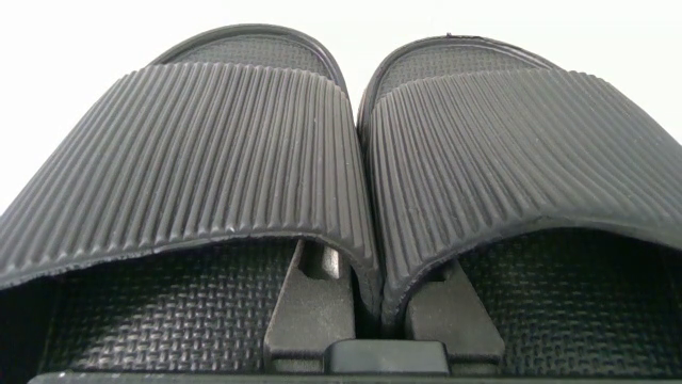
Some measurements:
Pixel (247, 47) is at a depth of 13 cm.
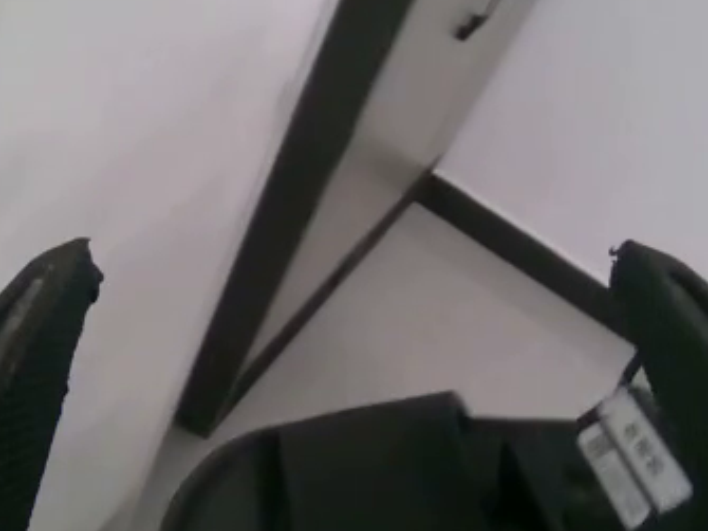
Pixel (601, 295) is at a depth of 111 cm.
